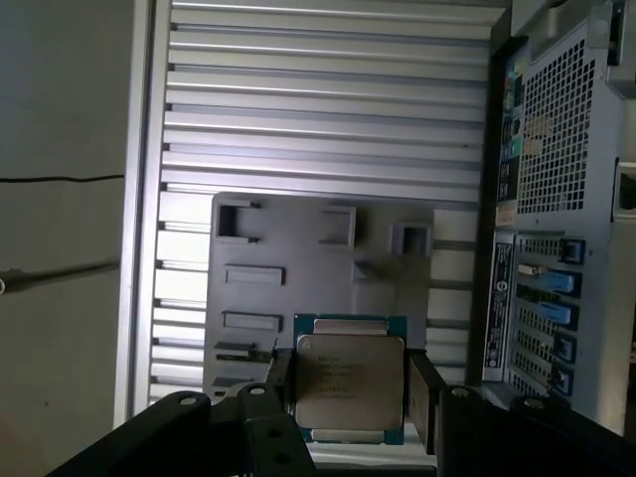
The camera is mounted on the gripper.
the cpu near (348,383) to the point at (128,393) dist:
13.3 inches
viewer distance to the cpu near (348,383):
6.1 inches
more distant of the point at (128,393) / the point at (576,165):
the point at (128,393)
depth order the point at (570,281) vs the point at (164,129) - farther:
the point at (164,129)
